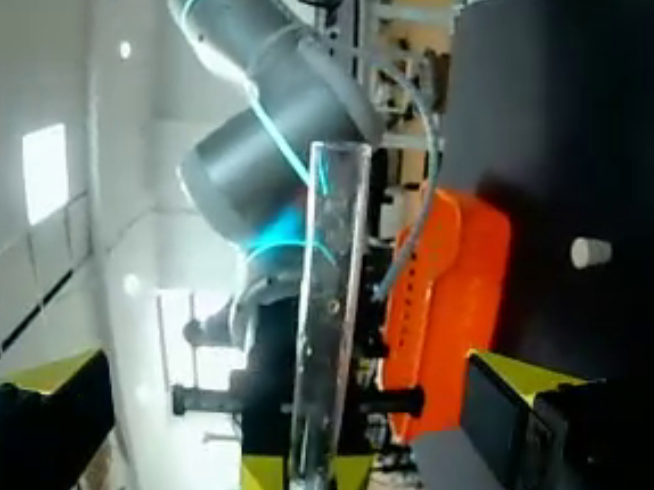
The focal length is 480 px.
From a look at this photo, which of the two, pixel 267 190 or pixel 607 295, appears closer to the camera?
pixel 607 295

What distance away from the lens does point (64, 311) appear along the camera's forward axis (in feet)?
10.921

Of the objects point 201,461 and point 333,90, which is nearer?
point 333,90

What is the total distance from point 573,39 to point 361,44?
4.651ft

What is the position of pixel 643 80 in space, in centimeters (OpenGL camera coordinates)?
(22.3, 10.4, -26.9)

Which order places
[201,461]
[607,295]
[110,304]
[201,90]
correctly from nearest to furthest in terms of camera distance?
[607,295] < [110,304] < [201,90] < [201,461]

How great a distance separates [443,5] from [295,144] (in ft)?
9.380

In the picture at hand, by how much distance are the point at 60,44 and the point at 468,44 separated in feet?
10.821

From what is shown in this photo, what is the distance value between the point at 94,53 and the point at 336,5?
228.9cm

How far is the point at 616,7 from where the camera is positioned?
0.936ft

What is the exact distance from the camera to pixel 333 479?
20.3 centimetres

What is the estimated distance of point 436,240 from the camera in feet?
2.005

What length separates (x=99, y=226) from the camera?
3.766 m

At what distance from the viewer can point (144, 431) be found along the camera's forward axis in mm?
5167

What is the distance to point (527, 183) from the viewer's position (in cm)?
45.4

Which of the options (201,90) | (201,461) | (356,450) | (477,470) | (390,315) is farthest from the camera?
(201,461)

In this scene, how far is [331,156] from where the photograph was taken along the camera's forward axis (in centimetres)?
15.8

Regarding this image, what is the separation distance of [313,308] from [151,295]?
5.685 m

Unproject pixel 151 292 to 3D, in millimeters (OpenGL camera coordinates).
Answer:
(-2042, -601, -5433)

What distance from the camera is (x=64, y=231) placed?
330.2 centimetres

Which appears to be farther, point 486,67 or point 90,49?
point 90,49

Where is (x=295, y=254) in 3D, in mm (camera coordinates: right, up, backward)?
(-26, -8, -393)

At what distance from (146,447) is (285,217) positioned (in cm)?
598.6
